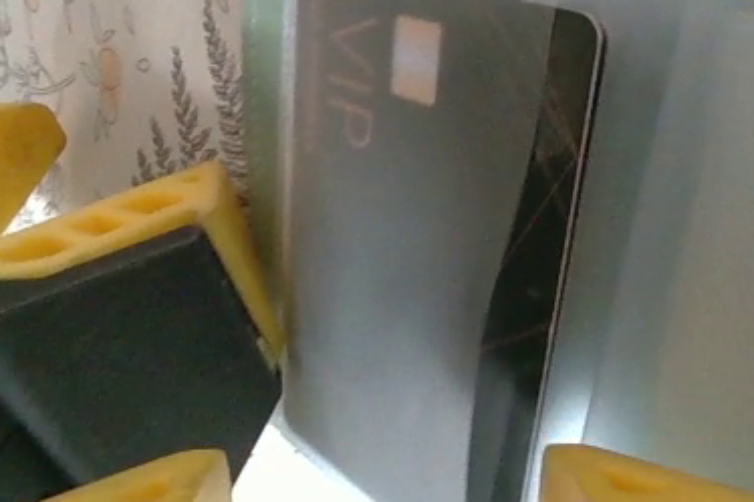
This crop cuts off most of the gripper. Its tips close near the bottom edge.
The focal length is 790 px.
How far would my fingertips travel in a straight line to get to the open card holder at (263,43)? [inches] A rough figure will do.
around 3 in

